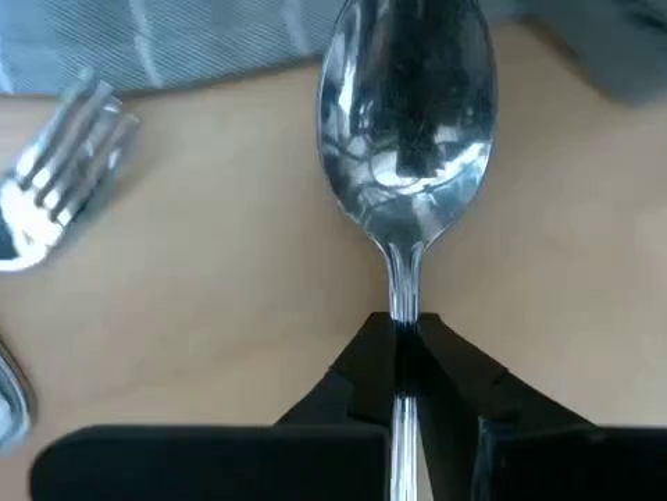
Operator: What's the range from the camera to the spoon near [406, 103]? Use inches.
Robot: 3.8
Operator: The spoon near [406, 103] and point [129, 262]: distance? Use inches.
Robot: 3.0
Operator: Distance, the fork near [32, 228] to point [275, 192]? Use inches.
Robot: 2.3
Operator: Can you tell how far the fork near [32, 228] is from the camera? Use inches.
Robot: 4.3
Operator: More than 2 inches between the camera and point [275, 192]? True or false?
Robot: True
